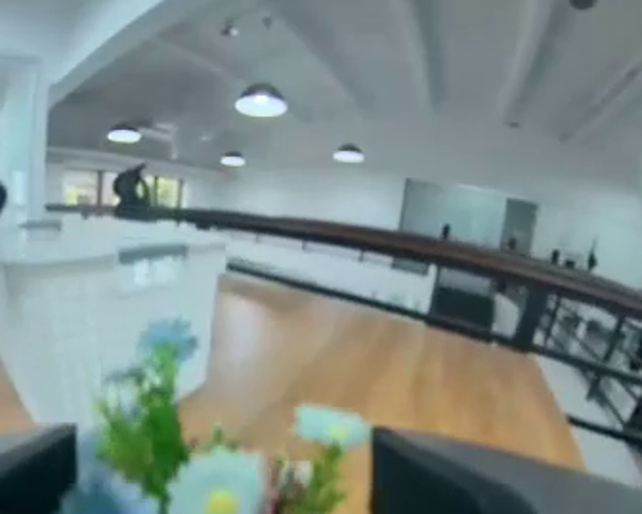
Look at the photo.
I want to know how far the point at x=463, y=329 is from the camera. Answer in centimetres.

88.7 centimetres.

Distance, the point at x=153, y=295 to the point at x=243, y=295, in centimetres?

57.1 centimetres.

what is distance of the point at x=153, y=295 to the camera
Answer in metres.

0.238 metres.

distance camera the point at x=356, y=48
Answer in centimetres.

416.0 centimetres.

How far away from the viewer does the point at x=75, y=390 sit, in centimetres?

17.3 centimetres.

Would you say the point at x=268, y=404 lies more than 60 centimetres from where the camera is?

No.

